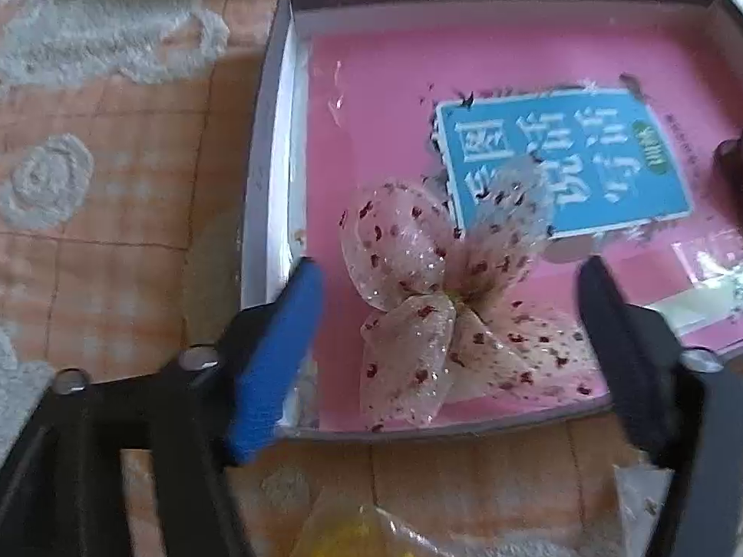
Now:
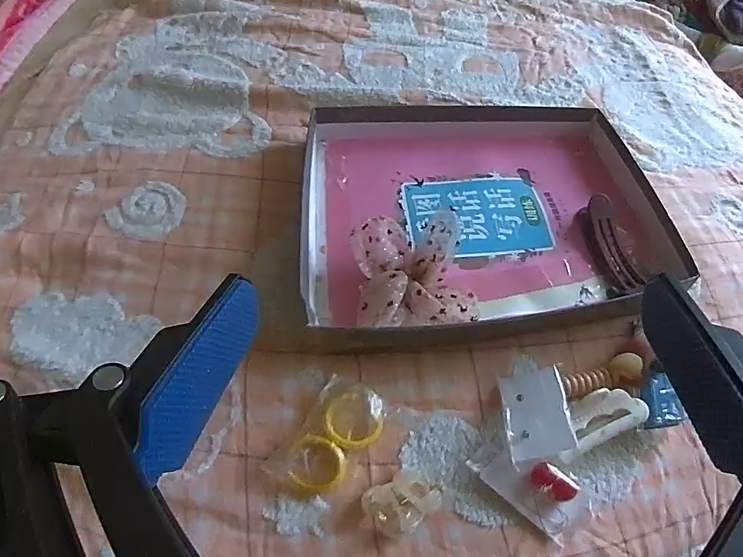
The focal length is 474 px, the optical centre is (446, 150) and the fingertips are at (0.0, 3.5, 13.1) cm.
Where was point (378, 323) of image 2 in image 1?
[399, 411]
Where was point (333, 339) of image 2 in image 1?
[319, 441]
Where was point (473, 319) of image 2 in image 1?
[581, 388]
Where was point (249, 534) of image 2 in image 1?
out of view
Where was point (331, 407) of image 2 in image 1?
[322, 552]
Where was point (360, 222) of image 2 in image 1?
[361, 193]
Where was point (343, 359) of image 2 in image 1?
[343, 456]
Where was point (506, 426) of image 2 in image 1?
[623, 538]
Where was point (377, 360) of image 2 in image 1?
[403, 453]
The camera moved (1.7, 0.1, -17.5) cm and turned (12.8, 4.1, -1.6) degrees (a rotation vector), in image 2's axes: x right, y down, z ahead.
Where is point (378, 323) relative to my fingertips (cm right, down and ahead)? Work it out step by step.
In image 1: (399, 411)
Lens distortion: large, but it has little effect on this depth
Corrected for the turn = (399, 411) rotated by (-12.8, -4.1, 1.6) degrees = (343, 573)
Parallax in y = 573 - 323 = 250 px
Pixels from centre = 573 - 150 = 423 px
Depth = (focal length × move down - pixels from centre × move ahead) / parallax = (474 × 0.1 - 423 × (-17.5)) / 250 = (47.4 - (-7402.5)) / 250 = 7449.9 / 250 = 29.8 cm
Right of the camera ≈ -4.5 cm
Down from the camera ≈ 11.5 cm
From the fingertips = (right, down, depth) - fingertips = (-4.5, 11.5, 29.8) - (0.0, 3.5, 13.1) = (-4.5, 8.0, 16.7) cm
Between the fingers? no
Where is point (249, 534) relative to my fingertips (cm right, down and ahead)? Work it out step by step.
In image 1: out of view, so can't triangulate
Depth ≈ 19.0 cm
Right of the camera ≈ -11.5 cm
Down from the camera ≈ 22.5 cm
From the fingertips = (right, down, depth) - fingertips = (-11.5, 22.5, 19.0) - (0.0, 3.5, 13.1) = (-11.5, 19.0, 5.9) cm
Between the fingers? no
